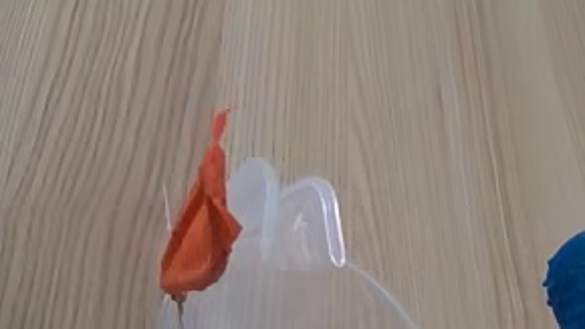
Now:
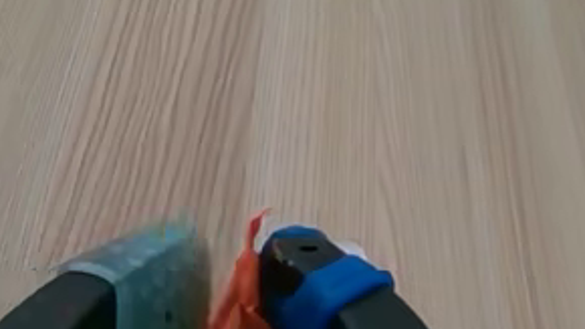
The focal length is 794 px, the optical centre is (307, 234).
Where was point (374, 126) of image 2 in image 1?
[345, 63]
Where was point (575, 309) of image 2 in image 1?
[552, 242]
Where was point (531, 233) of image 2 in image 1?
[507, 167]
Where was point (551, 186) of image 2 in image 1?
[528, 121]
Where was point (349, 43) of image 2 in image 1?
out of view
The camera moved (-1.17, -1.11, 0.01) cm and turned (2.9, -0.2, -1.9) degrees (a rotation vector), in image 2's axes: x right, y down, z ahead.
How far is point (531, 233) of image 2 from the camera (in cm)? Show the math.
In image 1: (507, 167)
Lens distortion: small
With the camera's turn undone = (507, 167) rotated by (-2.9, 0.2, 1.9) degrees = (511, 214)
Disparity in x = 511 - 531 = -20 px
Pixels from centre = 511 - 307 = 204 px
Depth = (focal length * move right - pixels from centre * move ahead) / disparity = (794 * (-1.17) - 204 * 0.01) / (-20) = (-928.98 - 2.04) / (-20) = -931.02 / (-20) = 46.6 cm
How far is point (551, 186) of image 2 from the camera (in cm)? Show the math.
In image 1: (528, 121)
Lens distortion: small
With the camera's turn undone = (528, 121) rotated by (-2.9, 0.2, 1.9) degrees = (533, 169)
Disparity in x = 533 - 551 = -18 px
Pixels from centre = 533 - 307 = 226 px
Depth = (focal length * move right - pixels from centre * move ahead) / disparity = (794 * (-1.17) - 226 * 0.01) / (-18) = (-928.98 - 2.26) / (-18) = -931.24 / (-18) = 51.7 cm
